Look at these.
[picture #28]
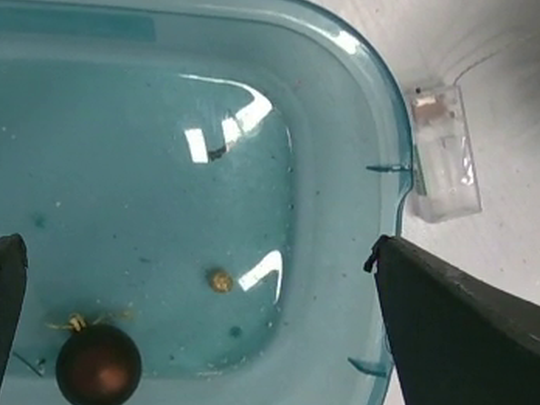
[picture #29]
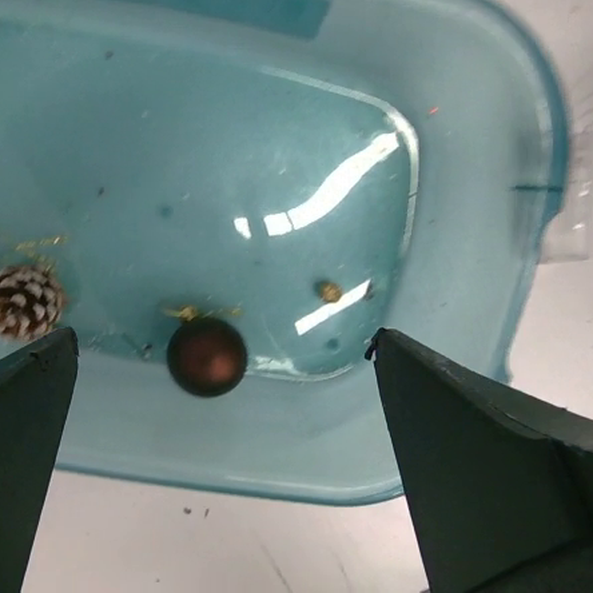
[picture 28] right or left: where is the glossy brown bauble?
Left.

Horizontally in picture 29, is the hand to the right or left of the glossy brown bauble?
Right.

